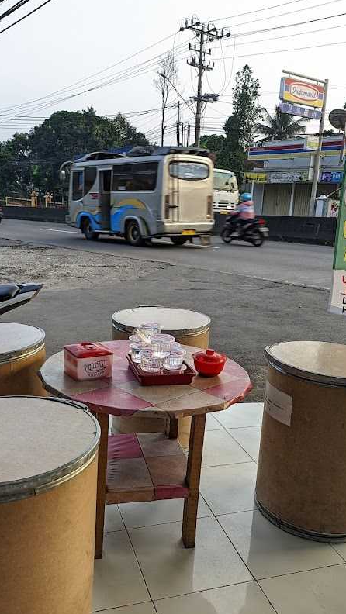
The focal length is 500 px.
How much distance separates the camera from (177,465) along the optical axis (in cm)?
260

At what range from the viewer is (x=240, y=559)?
236 cm

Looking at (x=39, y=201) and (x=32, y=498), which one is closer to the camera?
(x=32, y=498)

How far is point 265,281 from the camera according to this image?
1006 cm

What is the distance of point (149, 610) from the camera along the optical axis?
203cm

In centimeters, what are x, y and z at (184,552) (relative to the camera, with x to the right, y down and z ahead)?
(5, 119, 240)

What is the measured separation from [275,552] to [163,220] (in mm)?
13777

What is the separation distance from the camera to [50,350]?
18.1 ft

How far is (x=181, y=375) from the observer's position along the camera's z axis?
229 cm

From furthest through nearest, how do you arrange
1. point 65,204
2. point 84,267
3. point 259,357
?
point 65,204 > point 84,267 > point 259,357

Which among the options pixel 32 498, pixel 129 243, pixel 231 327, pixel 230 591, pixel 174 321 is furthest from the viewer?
pixel 129 243

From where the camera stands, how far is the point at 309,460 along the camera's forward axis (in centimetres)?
243

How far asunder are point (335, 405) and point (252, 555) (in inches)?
32.7

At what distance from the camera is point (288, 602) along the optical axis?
82.8 inches

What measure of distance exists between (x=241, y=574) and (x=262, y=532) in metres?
0.33

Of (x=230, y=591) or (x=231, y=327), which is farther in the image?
(x=231, y=327)

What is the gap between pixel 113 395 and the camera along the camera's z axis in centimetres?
216

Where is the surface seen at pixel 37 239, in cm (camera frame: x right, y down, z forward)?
(-493, -244, 1833)

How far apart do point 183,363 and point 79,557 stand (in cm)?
107

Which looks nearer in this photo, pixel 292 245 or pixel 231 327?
pixel 231 327

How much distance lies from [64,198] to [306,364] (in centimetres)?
4196

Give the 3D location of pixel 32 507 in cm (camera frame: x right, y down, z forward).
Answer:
(-39, 55, 137)

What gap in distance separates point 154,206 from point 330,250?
5.79 meters
